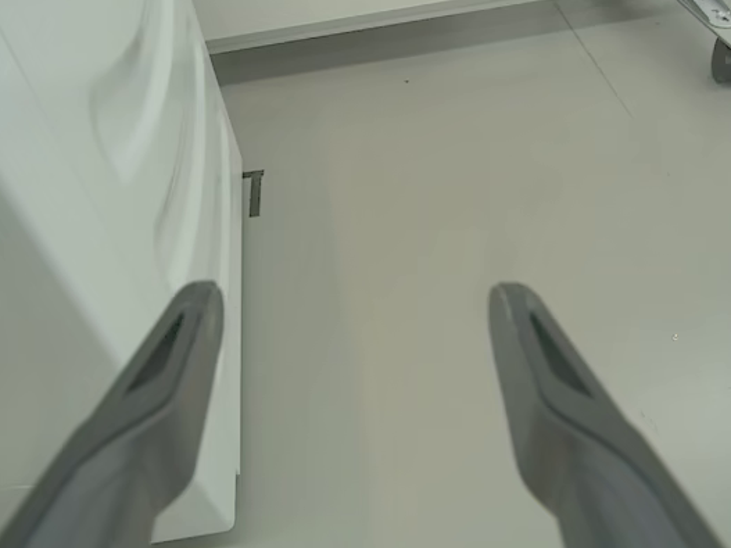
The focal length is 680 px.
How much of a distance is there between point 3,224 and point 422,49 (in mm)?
799

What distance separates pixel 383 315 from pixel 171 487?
55.2cm

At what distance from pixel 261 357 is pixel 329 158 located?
0.975 feet

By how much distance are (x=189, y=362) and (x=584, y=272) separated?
60.1 centimetres

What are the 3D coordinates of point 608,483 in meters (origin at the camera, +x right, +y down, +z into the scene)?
(0.027, 0.024, 0.078)

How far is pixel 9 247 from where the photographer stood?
0.873 feet

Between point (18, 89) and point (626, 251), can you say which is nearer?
point (18, 89)

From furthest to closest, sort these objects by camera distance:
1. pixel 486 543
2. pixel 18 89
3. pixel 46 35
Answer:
pixel 486 543 → pixel 46 35 → pixel 18 89

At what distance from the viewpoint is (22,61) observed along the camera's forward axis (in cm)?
27.6

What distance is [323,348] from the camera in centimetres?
61.9

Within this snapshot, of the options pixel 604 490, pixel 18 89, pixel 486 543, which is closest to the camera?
pixel 604 490

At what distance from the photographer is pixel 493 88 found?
34.66 inches

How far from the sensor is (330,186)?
784mm

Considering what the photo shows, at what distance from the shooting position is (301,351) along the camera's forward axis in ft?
2.031

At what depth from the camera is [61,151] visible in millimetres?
297

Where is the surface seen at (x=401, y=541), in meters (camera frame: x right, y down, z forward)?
(0.025, 0.190, 0.485)

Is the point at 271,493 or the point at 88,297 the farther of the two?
the point at 271,493

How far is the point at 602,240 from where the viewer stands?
674 millimetres

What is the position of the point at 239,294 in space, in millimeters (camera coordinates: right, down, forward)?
(-123, 18, 659)

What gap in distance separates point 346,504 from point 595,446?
1.488ft

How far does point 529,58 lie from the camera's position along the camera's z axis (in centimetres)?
91.8

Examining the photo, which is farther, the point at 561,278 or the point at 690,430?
the point at 561,278

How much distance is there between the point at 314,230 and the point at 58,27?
42.6cm
